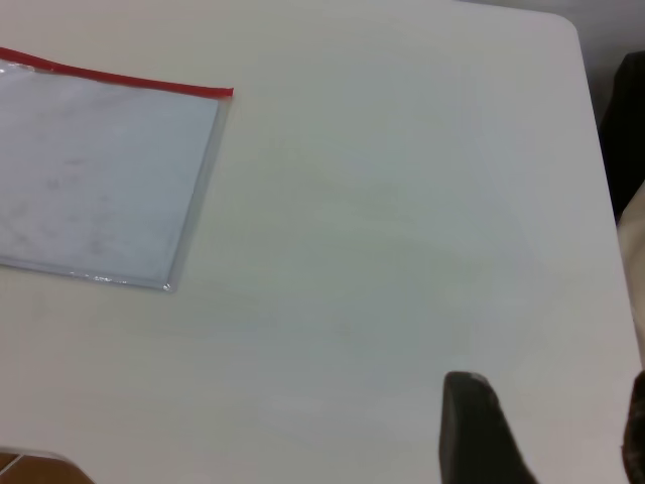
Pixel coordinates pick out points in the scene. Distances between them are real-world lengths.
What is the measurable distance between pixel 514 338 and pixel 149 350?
0.29 m

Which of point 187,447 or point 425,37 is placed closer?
point 187,447

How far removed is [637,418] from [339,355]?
371 millimetres

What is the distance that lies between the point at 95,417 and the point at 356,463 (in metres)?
0.19

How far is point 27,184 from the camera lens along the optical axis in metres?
0.55

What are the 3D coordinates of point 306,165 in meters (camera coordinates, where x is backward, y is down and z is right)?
(-0.584, -0.078, -0.010)

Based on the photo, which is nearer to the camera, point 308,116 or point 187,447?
point 187,447

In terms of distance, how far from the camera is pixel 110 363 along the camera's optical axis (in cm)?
47.2

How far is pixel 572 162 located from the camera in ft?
2.01

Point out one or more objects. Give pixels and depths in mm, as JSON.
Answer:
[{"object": "bag", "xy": [101, 182], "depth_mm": 553}, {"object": "red zipper", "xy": [122, 80], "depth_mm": 620}]

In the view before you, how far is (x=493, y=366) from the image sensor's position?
495mm

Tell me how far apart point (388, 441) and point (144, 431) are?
0.18 m

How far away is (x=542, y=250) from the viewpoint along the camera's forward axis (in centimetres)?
55.6

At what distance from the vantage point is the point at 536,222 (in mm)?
572

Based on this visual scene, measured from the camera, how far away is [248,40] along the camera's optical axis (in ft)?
2.18

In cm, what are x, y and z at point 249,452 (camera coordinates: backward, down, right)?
(-44.4, 14.8, -4.9)

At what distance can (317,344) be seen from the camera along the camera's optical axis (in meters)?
0.49
